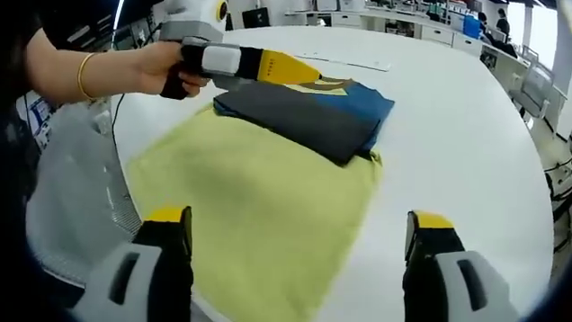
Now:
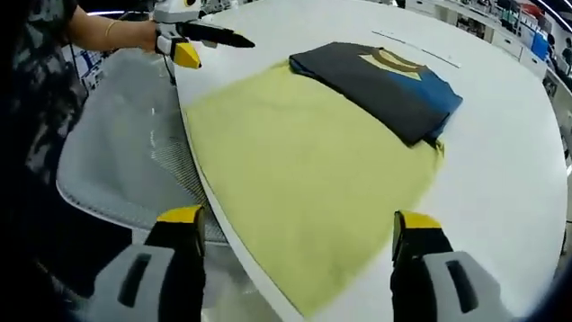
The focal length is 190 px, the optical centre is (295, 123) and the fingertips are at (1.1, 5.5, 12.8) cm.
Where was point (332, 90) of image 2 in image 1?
[256, 126]
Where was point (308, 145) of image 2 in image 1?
[238, 187]
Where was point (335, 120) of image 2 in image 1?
[261, 156]
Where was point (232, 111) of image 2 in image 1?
[165, 163]
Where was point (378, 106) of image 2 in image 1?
[303, 132]
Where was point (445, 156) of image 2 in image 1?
[383, 165]
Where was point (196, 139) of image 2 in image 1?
[138, 196]
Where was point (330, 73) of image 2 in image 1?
[253, 108]
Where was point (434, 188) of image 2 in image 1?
[377, 201]
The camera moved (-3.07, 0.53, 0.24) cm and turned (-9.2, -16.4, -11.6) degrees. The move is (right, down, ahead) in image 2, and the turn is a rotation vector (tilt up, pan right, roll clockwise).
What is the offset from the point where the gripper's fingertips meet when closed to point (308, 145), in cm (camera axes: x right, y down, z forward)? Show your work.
Match in image 1: (238, 187)
Lens distortion: too large to triangulate
Estimated depth ~ 23.3 cm
Right of the camera = (x - centre x) * depth / focal length = (308 - 295) * 23.3 / 190 = 1.6 cm
Down from the camera = (y - centre y) * depth / focal length = (145 - 123) * 23.3 / 190 = 2.7 cm
Offset = (right, down, depth) - fingertips = (1.6, 2.7, 23.3) - (1.1, 5.5, 12.8) = (0.5, -2.8, 10.5) cm
Would the fingertips close on that exact spot? no
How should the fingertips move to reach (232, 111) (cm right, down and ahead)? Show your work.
Match in image 1: (165, 163)
Lens distortion: too large to triangulate
Estimated depth ~ 30.6 cm
Right of the camera ~ -10.5 cm
Down from the camera ~ -2.1 cm
Offset = (right, down, depth) - fingertips = (-10.5, -2.1, 30.6) - (1.1, 5.5, 12.8) = (-11.6, -7.6, 17.8) cm
Would the fingertips close on that exact spot? no
